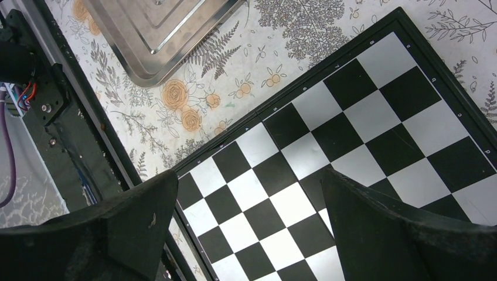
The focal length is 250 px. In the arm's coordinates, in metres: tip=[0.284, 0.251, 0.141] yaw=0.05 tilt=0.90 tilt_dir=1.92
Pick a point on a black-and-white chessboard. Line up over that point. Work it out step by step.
Black-and-white chessboard: pixel (371, 118)
Going straight down, the gripper lands at: (290, 158)
Offset right in the picture ≈ 0.075 m
Offset up in the picture ≈ 0.037 m
Picture right, in the arm's axes = (cos(yaw), sin(yaw)) = (cos(0.05), sin(0.05)) = (0.999, 0.050)
Picture up, in the arm's axes = (-sin(yaw), cos(yaw)) = (-0.050, 0.999)
Move = offset right × picture right + offset up × picture up = 0.075 × (0.999, 0.050) + 0.037 × (-0.050, 0.999) = (0.073, 0.041) m
Goal = tip + move = (0.284, 0.251) + (0.073, 0.041) = (0.357, 0.292) m
Distance to move = √(0.073² + 0.041²) = 0.084 m
Lined up before the move (within 0.02 m)? 0.084 ≥ 0.02, so no
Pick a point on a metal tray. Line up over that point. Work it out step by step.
Metal tray: pixel (154, 29)
Going straight down, the gripper lands at: (290, 158)
Offset right in the picture ≈ -0.183 m
Offset up in the picture ≈ 0.164 m
Picture right, in the arm's axes = (cos(yaw), sin(yaw)) = (cos(0.05), sin(0.05)) = (0.999, 0.050)
Picture up, in the arm's axes = (-sin(yaw), cos(yaw)) = (-0.050, 0.999)
Move = offset right × picture right + offset up × picture up = -0.183 × (0.999, 0.050) + 0.164 × (-0.050, 0.999) = (-0.191, 0.155) m
Goal = tip + move = (0.284, 0.251) + (-0.191, 0.155) = (0.093, 0.406) m
Distance to move = √((-0.191)² + 0.155²) = 0.246 m
Lined up before the move (within 0.02 m)? 0.246 ≥ 0.02, so no
